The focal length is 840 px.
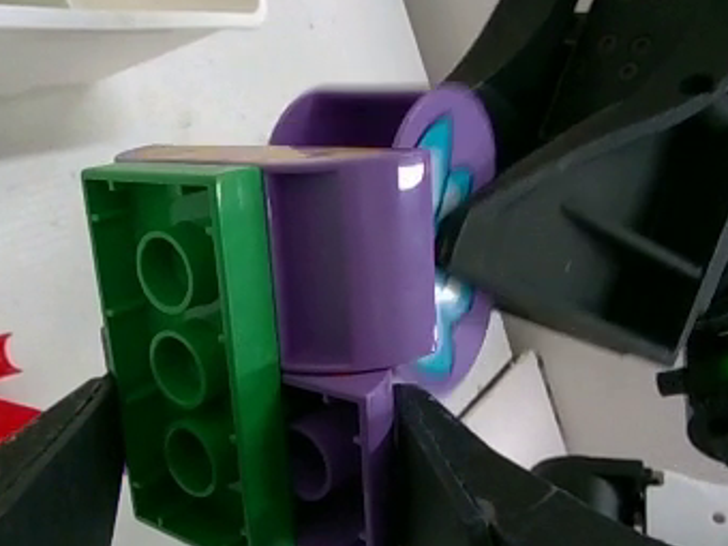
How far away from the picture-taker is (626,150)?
0.658 ft

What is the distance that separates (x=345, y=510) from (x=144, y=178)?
0.061 m

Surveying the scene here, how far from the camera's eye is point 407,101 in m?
0.159

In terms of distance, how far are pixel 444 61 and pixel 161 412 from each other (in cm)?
67.9

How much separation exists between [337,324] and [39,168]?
27.1 centimetres

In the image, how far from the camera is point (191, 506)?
0.140 meters

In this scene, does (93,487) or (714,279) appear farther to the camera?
(714,279)

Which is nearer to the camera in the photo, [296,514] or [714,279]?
[296,514]

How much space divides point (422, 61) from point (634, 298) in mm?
611

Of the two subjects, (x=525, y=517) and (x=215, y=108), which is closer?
(x=525, y=517)

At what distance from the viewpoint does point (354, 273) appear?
12.3 cm

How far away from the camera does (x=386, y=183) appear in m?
0.123

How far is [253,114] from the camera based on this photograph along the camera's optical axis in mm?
502

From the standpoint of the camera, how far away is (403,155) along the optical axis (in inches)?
4.95

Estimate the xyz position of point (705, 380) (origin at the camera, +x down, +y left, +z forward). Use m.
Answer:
(0.040, -0.126, 0.316)

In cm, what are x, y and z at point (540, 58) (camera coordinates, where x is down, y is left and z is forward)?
(-6.0, -4.9, 24.1)

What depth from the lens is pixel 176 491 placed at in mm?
143
